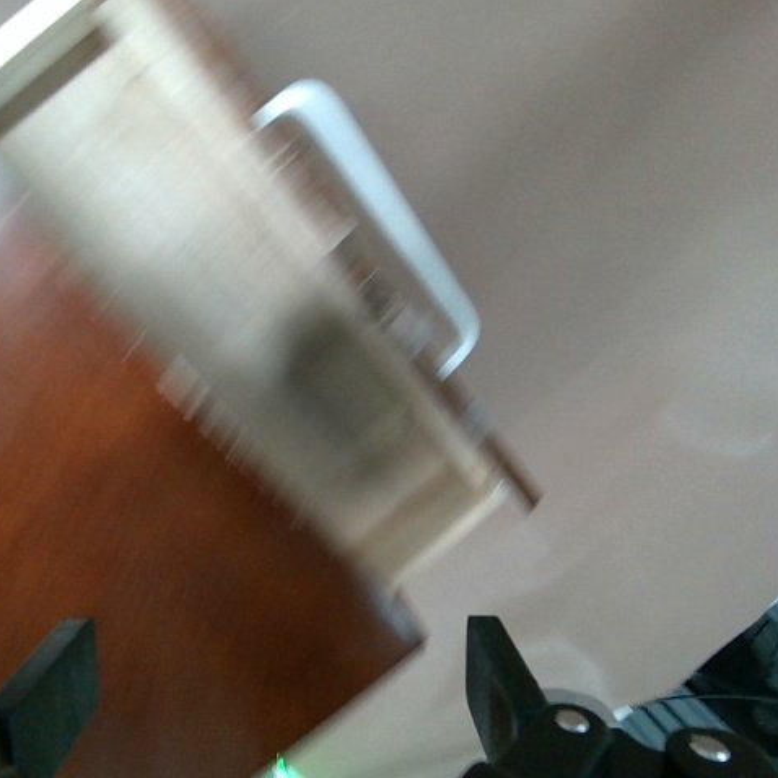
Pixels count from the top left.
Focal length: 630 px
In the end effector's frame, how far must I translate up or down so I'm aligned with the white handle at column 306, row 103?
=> Up: 20.4 cm
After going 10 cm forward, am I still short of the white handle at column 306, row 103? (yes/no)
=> Yes
